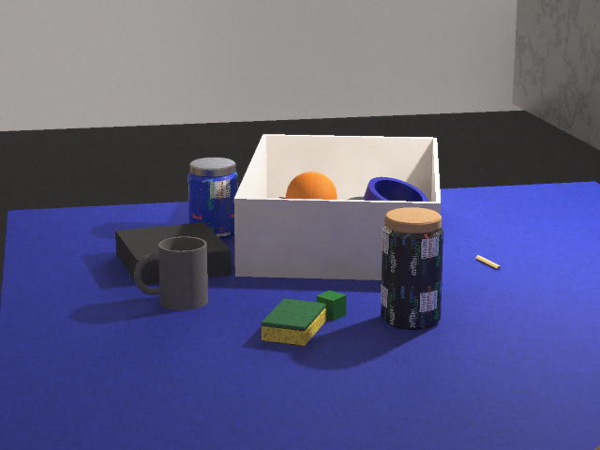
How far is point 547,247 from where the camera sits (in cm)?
217.7

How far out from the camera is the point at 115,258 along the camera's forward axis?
2.129 meters

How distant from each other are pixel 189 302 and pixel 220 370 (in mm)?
219

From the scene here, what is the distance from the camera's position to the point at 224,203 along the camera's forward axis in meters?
2.200

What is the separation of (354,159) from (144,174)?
351.1 centimetres

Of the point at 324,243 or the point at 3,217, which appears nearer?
the point at 324,243

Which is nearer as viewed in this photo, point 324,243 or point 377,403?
point 377,403

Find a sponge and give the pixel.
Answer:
(293, 322)

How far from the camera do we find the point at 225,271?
204.9cm

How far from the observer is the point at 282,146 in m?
2.391

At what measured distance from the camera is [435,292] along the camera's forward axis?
6.019 feet

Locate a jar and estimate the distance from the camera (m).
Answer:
(412, 268), 1.811 m

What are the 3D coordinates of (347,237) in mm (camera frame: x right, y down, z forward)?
(69, 18, 2017)

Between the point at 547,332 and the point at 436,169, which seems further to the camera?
the point at 436,169

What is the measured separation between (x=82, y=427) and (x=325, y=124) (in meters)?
5.210

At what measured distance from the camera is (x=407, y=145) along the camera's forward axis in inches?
93.42

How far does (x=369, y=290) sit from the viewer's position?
6.536 feet

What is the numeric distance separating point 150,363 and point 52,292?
0.309m

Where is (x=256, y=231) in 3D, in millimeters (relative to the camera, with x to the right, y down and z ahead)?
(-64, 9, 2025)
